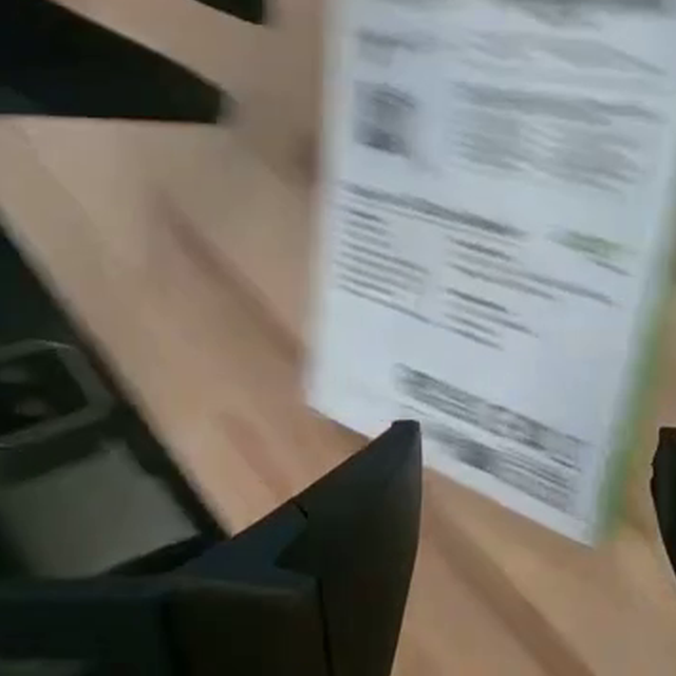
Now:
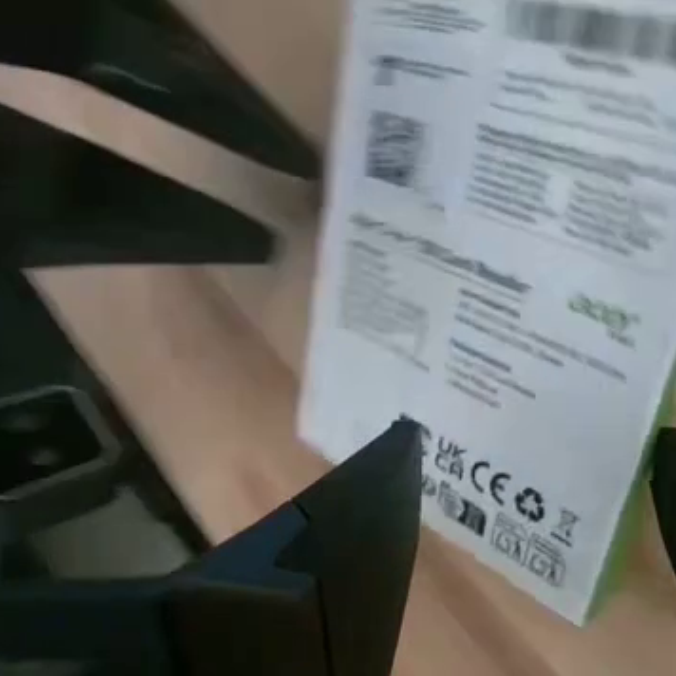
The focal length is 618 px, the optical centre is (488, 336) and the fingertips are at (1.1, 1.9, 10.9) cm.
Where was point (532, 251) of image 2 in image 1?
[520, 197]
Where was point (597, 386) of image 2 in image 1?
[589, 314]
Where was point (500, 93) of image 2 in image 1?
[477, 54]
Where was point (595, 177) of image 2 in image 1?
[574, 122]
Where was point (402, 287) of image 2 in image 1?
[401, 247]
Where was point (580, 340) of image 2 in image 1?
[570, 274]
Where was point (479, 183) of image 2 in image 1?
[465, 140]
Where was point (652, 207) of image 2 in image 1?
[629, 144]
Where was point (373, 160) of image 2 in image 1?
[365, 131]
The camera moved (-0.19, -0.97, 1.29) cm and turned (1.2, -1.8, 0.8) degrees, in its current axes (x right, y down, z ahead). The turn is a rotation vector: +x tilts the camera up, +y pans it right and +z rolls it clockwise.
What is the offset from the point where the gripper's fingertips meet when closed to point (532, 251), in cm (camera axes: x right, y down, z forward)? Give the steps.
Match in image 1: (520, 197)
Lens distortion: small
Without the rotation = (520, 197) rotated by (-1.2, 1.8, -0.8) degrees = (537, 210)
Shift in y = 210 - 251 = -41 px
Pixels from centre = 210 - 336 = -126 px
Depth = (focal length * move down - pixels from centre * move ahead) / shift = (618 * (-0.97) - (-126) * 1.29) / (-41) = (-599.46 - (-162.54)) / (-41) = -436.92 / (-41) = 10.7 cm
Right of the camera = (x - centre x) * depth / focal length = (532 - 488) * 10.7 / 618 = 0.8 cm
Down from the camera = (y - centre y) * depth / focal length = (251 - 336) * 10.7 / 618 = -1.5 cm
From the fingertips = (right, down, depth) - fingertips = (0.8, -1.5, 10.7) - (1.1, 1.9, 10.9) = (-0.3, -3.4, -0.2) cm
Is that point where the fingertips would close? no
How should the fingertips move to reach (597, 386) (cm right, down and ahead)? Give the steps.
Match in image 1: (589, 314)
Lens distortion: small
Without the rotation = (589, 314) rotated by (-1.2, 1.8, -0.8) degrees = (609, 325)
Shift in y = 325 - 386 = -61 px
Pixels from centre = 325 - 336 = -11 px
Depth = (focal length * move down - pixels from centre * move ahead) / shift = (618 * (-0.97) - (-11) * 1.29) / (-61) = (-599.46 - (-14.19)) / (-61) = -585.27 / (-61) = 9.6 cm
Right of the camera = (x - centre x) * depth / focal length = (597 - 488) * 9.6 / 618 = 1.7 cm
Down from the camera = (y - centre y) * depth / focal length = (386 - 336) * 9.6 / 618 = 0.8 cm
From the fingertips = (right, down, depth) - fingertips = (1.7, 0.8, 9.6) - (1.1, 1.9, 10.9) = (0.6, -1.1, -1.3) cm
Is that point where the fingertips would close? maybe
